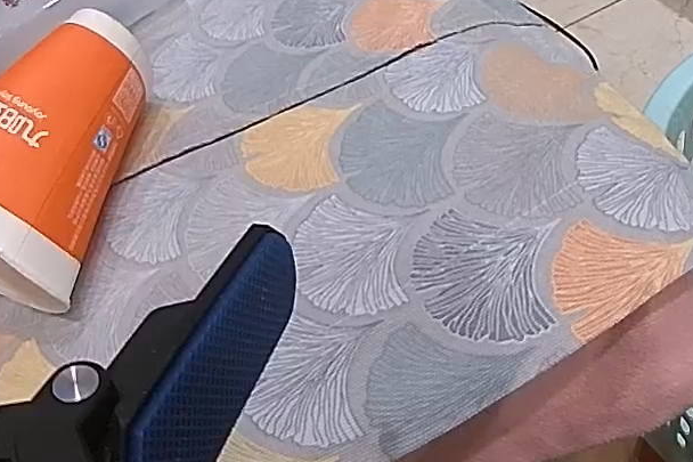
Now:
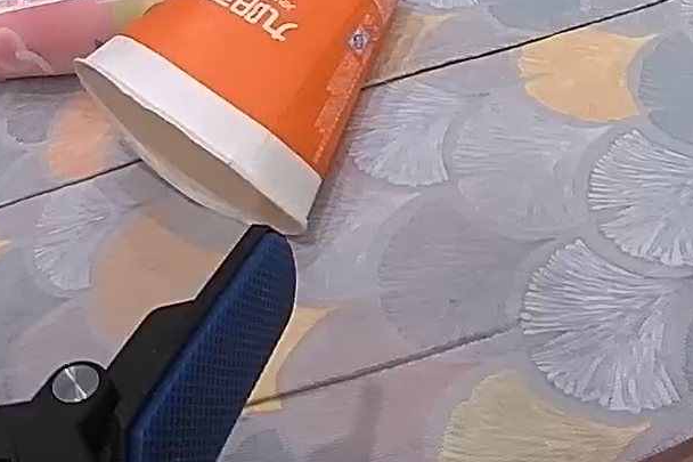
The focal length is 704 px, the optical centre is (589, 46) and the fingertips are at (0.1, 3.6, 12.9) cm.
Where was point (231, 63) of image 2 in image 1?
[0, 171]
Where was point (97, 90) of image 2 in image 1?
out of view
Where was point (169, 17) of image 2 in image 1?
out of view
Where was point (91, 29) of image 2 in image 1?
out of view
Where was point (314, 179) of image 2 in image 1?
[73, 264]
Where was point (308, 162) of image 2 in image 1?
[66, 250]
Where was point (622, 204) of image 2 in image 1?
[317, 264]
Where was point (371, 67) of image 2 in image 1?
[120, 162]
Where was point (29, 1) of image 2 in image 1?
out of view
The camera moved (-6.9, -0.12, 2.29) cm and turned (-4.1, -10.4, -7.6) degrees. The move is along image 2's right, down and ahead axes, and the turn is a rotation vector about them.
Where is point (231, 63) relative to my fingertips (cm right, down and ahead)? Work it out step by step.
Match in image 1: (0, 171)
Lens distortion: too large to triangulate
Estimated depth ~ 19.6 cm
Right of the camera ~ -11.0 cm
Down from the camera ~ 0.5 cm
From the fingertips = (right, down, depth) - fingertips = (-11.0, 0.5, 19.6) - (0.1, 3.6, 12.9) = (-11.1, -3.1, 6.7) cm
Is that point where the fingertips would close? no
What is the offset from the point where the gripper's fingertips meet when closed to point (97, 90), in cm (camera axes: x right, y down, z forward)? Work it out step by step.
Match in image 1: out of view, so can't triangulate
Estimated depth ~ 19.8 cm
Right of the camera ~ -16.9 cm
Down from the camera ~ 1.5 cm
From the fingertips = (right, down, depth) - fingertips = (-16.9, 1.5, 19.8) - (0.1, 3.6, 12.9) = (-17.0, -2.1, 6.9) cm
Is that point where the fingertips would close? no
